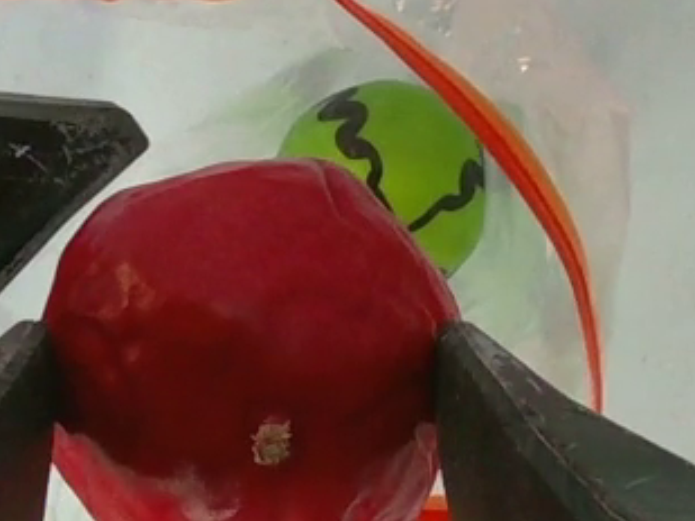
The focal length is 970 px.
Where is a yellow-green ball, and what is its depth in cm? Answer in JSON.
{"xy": [381, 129], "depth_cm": 33.4}
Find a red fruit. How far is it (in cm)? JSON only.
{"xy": [248, 306], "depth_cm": 13.1}
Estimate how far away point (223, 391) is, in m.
0.129
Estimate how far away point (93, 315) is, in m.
0.136
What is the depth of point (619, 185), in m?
0.368
